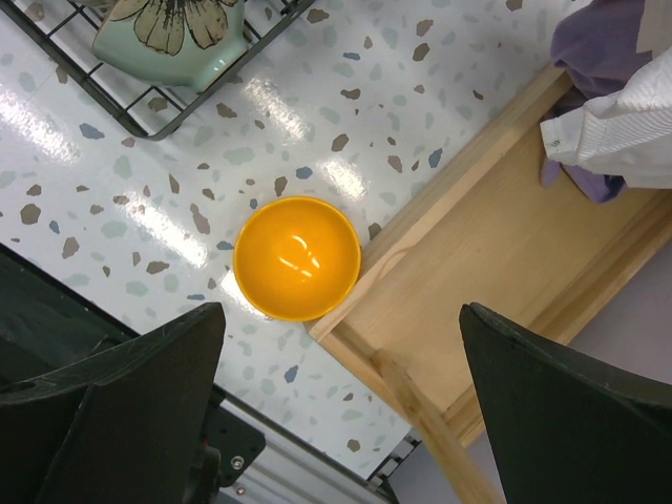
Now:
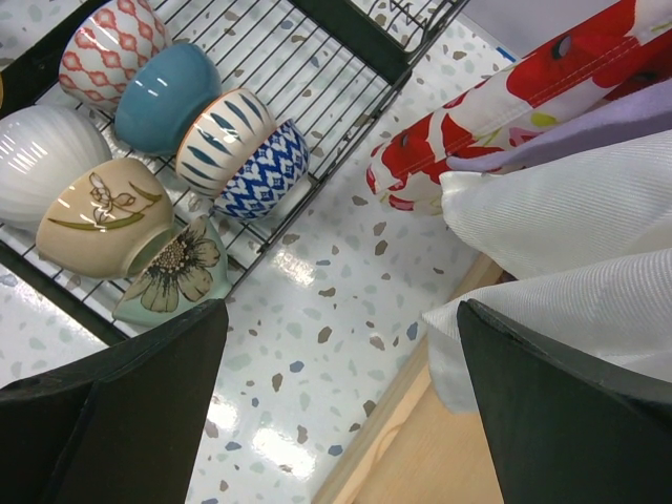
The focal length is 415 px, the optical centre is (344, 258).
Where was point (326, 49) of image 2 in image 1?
out of view
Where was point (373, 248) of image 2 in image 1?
[412, 50]
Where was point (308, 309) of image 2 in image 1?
[326, 109]
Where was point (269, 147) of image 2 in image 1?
out of view
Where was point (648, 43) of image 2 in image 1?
out of view
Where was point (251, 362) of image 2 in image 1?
[253, 159]
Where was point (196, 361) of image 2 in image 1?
on the gripper
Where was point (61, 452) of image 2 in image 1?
on the gripper
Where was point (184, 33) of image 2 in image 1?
out of view
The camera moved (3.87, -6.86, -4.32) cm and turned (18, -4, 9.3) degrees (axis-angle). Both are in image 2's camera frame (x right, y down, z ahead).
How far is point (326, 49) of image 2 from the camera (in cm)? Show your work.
Match in image 1: out of view, so can't triangulate
Estimated depth ≈ 50.0 cm
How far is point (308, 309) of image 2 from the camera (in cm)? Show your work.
Match in image 1: (326, 109)
Lens distortion: small
Corrected for the turn = (326, 109) rotated by (-18, 4, -9.3) degrees = (343, 247)
Shift in y = 247 − 309 = -62 px
Pixels from centre = 247 − 258 = -11 px
Depth = (focal length × move down − pixels from centre × move ahead) / shift = (415 × (-6.86) − (-11) × (-4.32)) / (-62) = (-2846.9 − 47.52) / (-62) = -2894.42 / (-62) = 46.7 cm
